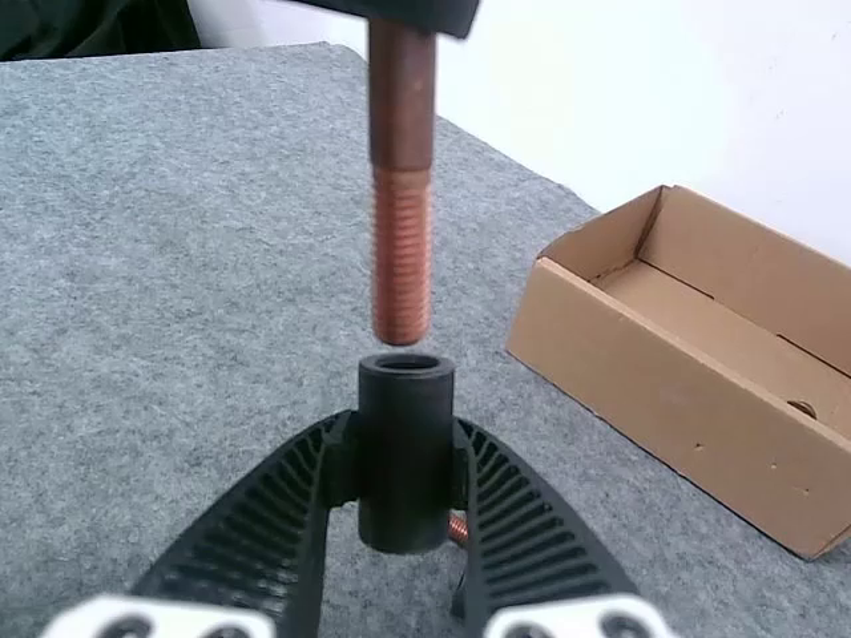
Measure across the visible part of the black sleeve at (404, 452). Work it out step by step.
True size ~ 1.8 cm
Opposite edges: (363, 452), (453, 453)
Size in the image = sqrt((453 - 363)**2 + (453 - 452)**2) = 90 px
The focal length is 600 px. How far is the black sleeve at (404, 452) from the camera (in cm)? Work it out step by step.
Depth = focal length * true size / size in the image = 600 * 1.8 / 90 = 12.0 cm
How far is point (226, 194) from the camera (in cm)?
43.0
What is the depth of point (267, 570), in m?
0.084
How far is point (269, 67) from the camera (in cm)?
63.9
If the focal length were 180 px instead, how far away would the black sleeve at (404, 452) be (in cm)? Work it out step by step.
Depth = focal length * true size / size in the image = 180 * 1.8 / 90 = 3.6 cm
